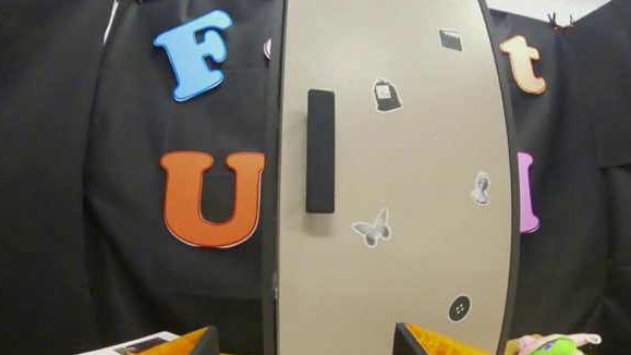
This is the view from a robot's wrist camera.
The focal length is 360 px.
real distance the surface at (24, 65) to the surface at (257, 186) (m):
0.772
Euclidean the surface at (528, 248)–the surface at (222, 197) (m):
0.913
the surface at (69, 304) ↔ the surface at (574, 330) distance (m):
1.590
